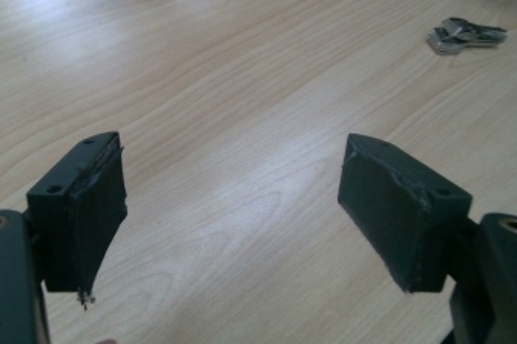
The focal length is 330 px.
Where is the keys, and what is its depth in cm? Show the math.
Position in the image: (464, 36)
Edge pixels: (427, 36), (507, 36)
Size in pixels = 507 − 427 = 80 px
Actual size ≈ 6.1 cm
Depth = focal length × actual size / size in pixels = 330 × 6.1 / 80 = 25.2 cm
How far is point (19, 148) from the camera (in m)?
0.211
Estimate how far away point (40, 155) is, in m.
0.208
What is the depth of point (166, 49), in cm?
26.5
